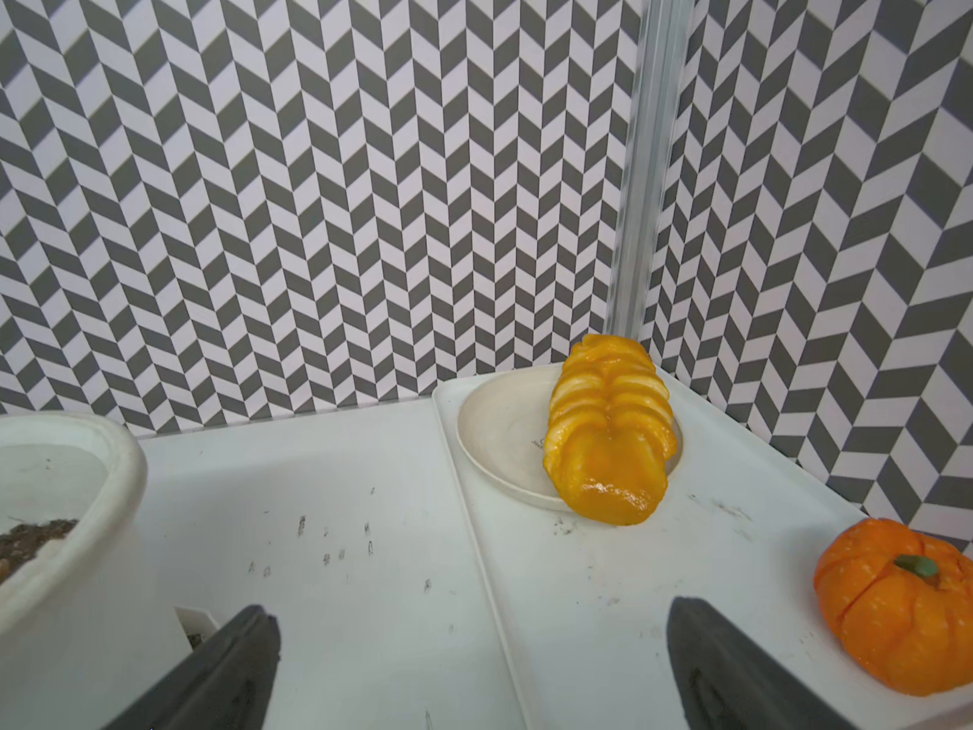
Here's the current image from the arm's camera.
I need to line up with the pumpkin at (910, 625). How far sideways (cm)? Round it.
right: 22 cm
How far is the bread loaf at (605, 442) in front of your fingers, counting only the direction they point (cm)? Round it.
~17 cm
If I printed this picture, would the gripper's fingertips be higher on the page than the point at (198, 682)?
yes
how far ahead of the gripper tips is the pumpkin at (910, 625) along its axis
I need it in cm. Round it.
~6 cm
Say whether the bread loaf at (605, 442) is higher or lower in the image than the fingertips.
higher
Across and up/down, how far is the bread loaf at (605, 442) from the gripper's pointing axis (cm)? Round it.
right: 11 cm, then down: 7 cm
